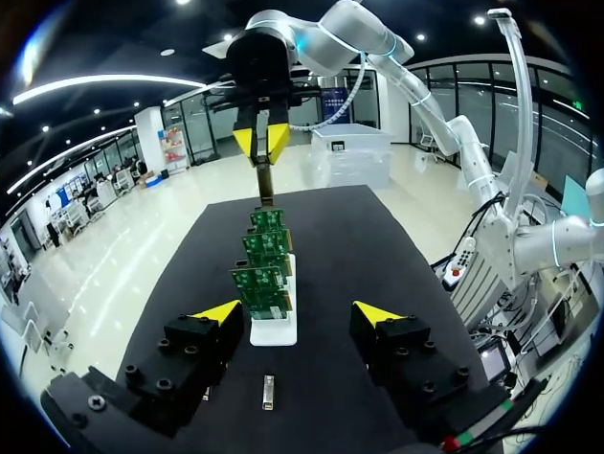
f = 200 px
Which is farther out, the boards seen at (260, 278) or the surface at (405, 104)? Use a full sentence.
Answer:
Between the boards seen at (260, 278) and the surface at (405, 104), the greater distance from the camera belongs to the surface at (405, 104).
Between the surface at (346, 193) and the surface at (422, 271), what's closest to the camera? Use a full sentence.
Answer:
In the comparison between the surface at (346, 193) and the surface at (422, 271), the closer to the camera is the surface at (422, 271).
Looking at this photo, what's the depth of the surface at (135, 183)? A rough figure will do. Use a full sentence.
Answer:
The surface at (135, 183) lies at roughly 481 centimeters from the camera.
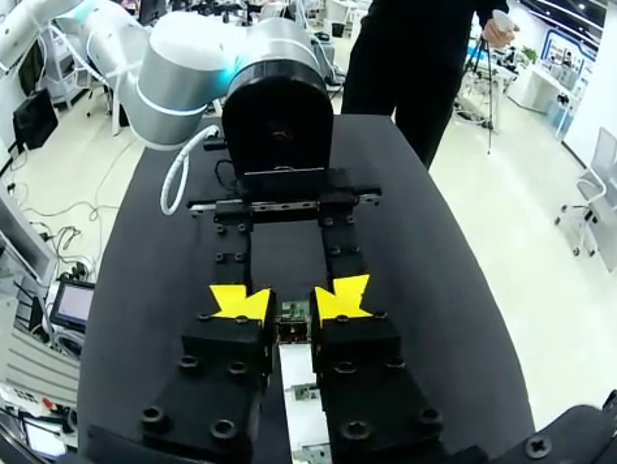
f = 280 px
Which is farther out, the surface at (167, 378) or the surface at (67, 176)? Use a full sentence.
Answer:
Between the surface at (167, 378) and the surface at (67, 176), the greater distance from the camera belongs to the surface at (67, 176).
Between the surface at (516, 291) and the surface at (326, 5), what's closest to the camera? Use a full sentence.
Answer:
In the comparison between the surface at (516, 291) and the surface at (326, 5), the closer to the camera is the surface at (516, 291).
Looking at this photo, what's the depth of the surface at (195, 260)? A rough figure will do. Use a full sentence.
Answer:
The surface at (195, 260) lies at roughly 42 centimeters from the camera.
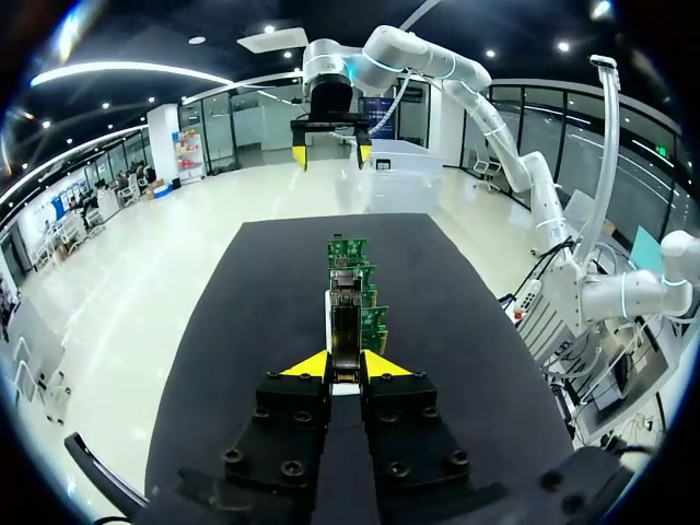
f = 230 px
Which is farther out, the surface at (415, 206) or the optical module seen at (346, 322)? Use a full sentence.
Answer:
Between the surface at (415, 206) and the optical module seen at (346, 322), the greater distance from the camera belongs to the surface at (415, 206).
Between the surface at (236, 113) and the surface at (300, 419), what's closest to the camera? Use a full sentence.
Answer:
In the comparison between the surface at (236, 113) and the surface at (300, 419), the closer to the camera is the surface at (300, 419).
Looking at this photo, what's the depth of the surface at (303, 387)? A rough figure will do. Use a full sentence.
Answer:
The surface at (303, 387) lies at roughly 8 centimeters from the camera.
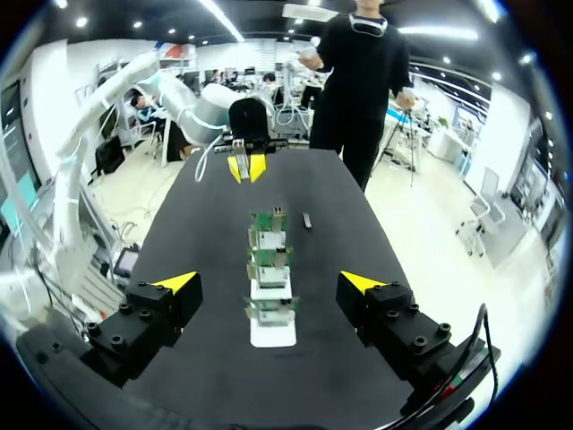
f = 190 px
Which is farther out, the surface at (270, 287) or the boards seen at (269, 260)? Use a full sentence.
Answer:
Between the surface at (270, 287) and the boards seen at (269, 260), the greater distance from the camera belongs to the surface at (270, 287).
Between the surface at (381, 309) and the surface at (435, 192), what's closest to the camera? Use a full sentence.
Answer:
In the comparison between the surface at (381, 309) and the surface at (435, 192), the closer to the camera is the surface at (381, 309).
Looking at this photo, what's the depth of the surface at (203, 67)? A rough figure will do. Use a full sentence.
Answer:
The surface at (203, 67) lies at roughly 405 centimeters from the camera.
